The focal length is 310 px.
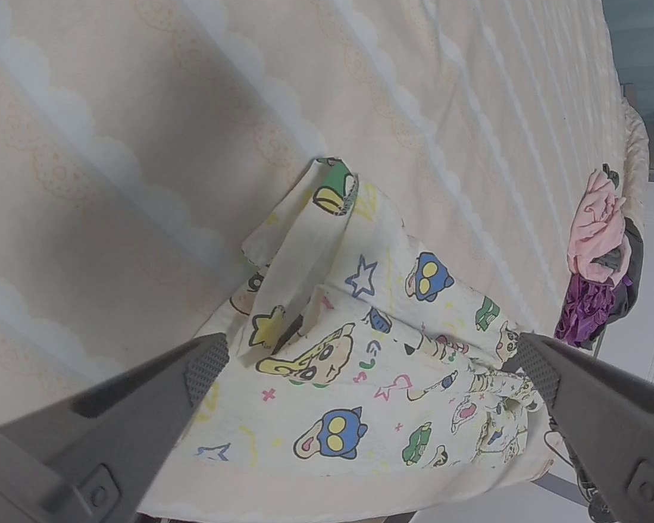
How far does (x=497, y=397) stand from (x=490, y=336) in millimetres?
88

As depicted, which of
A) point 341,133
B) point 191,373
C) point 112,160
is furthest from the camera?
point 341,133

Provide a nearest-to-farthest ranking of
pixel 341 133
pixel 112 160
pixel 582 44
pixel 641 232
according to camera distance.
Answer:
1. pixel 112 160
2. pixel 341 133
3. pixel 582 44
4. pixel 641 232

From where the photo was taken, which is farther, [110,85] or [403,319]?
[403,319]

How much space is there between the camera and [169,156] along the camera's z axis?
0.125 meters

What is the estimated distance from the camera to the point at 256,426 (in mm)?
164

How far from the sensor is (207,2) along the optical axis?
109 mm

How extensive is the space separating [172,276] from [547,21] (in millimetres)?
559

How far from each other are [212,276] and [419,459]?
269mm

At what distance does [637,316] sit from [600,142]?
2.796ft

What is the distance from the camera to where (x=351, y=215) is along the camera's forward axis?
0.488ft

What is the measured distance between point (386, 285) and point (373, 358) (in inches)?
1.70

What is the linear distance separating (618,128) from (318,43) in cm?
118.2

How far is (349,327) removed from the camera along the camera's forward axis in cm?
15.5

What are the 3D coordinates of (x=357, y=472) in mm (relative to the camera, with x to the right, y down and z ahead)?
(19, 164, 222)

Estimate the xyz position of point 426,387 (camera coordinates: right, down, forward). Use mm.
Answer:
(73, 99, 226)

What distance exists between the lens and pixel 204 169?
0.134 meters

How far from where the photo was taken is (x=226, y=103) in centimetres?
13.0

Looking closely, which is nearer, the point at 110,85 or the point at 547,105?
the point at 110,85

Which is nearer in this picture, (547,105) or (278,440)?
(278,440)

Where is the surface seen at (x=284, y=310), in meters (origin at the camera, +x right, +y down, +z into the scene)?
(-0.020, 0.024, 0.152)

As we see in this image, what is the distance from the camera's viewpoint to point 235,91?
13.0 centimetres

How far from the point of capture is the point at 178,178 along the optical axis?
0.130 m
